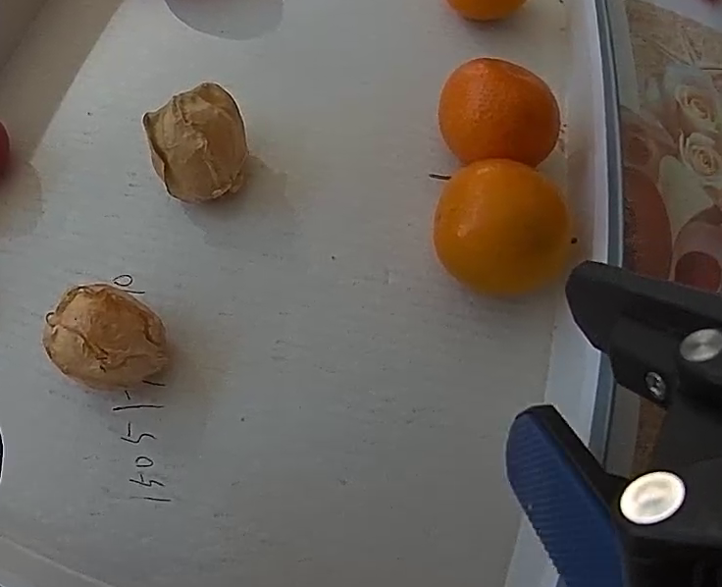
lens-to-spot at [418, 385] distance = 0.154 metres
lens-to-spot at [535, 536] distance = 0.140 metres
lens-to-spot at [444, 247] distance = 0.149 metres
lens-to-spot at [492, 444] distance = 0.150 metres
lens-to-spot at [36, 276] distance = 0.154 metres
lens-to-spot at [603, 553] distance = 0.071 metres
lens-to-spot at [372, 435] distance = 0.148 metres
